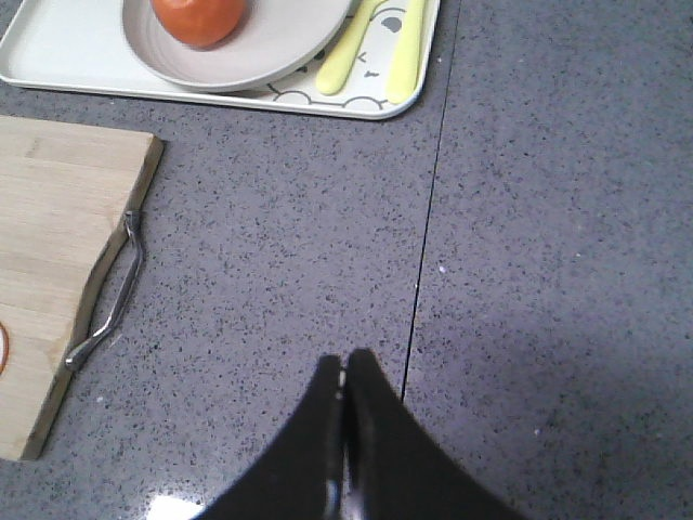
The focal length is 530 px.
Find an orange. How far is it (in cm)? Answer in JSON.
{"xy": [198, 22], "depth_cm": 40.8}
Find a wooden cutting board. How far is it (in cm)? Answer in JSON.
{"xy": [70, 178], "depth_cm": 40.1}
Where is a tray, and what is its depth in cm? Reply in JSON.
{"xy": [59, 43], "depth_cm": 47.6}
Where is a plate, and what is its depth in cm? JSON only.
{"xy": [277, 37], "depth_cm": 44.1}
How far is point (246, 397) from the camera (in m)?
0.33
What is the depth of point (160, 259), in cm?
38.1
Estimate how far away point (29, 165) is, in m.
0.41
